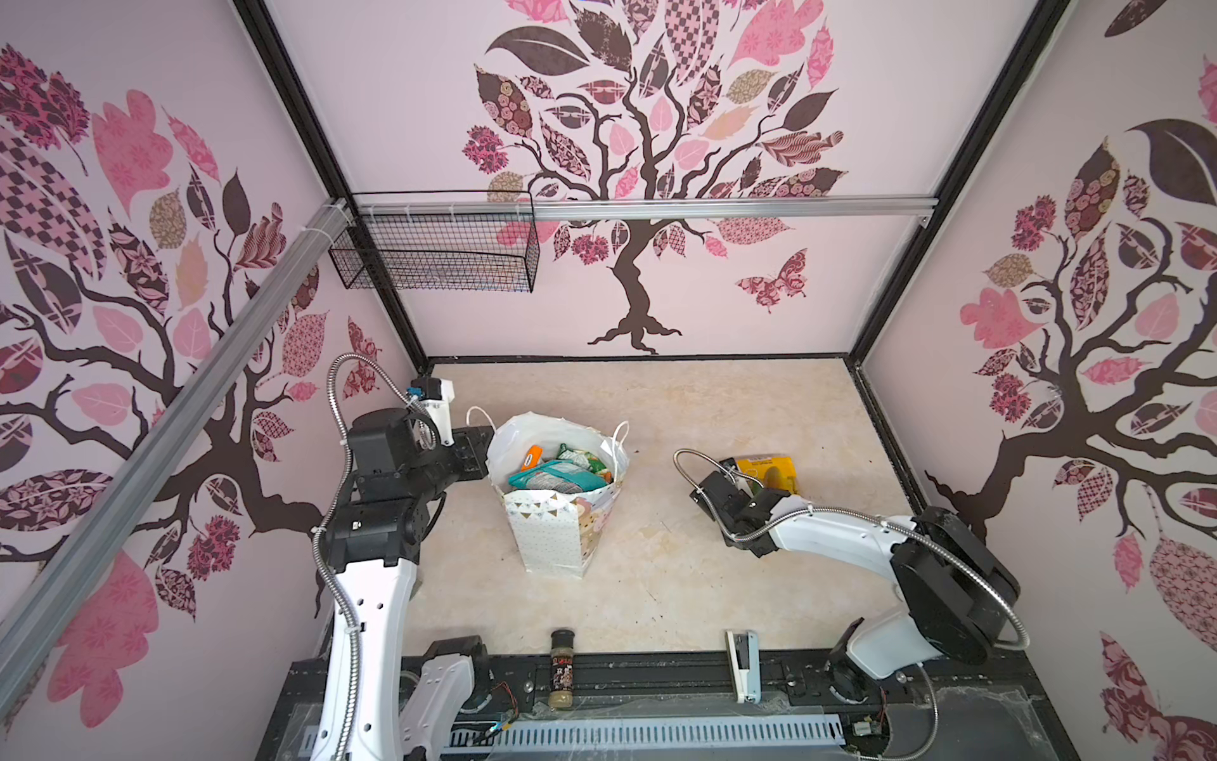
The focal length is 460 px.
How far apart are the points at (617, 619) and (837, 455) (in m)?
0.605
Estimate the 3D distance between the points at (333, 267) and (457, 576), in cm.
61.8
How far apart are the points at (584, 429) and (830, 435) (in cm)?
63.9
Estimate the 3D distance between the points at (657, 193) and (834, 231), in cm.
41.8
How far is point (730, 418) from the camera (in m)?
1.118
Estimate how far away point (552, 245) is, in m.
1.029
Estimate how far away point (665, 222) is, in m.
0.998
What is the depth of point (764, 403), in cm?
113.8
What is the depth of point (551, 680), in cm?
73.0
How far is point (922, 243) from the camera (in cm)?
99.0
